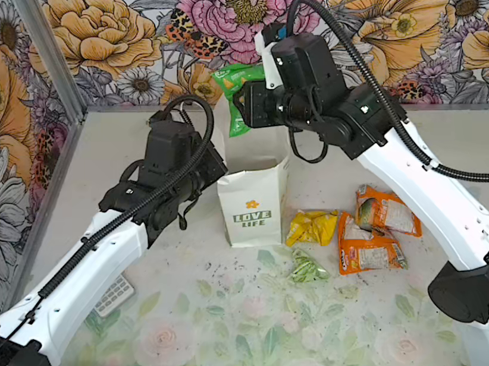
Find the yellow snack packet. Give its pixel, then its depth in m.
(306, 227), 0.895 m
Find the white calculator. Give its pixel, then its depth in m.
(122, 289), 0.896 m
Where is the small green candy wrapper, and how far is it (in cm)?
(304, 268), 89.3 cm
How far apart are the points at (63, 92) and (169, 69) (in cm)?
29.4
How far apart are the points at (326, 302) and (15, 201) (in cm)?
70.3
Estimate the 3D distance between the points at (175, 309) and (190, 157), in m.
0.396
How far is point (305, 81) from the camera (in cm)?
55.1
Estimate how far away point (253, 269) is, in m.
0.938
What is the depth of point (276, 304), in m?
0.895
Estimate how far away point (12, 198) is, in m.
0.979
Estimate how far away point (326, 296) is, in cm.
90.5
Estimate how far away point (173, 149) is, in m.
0.609
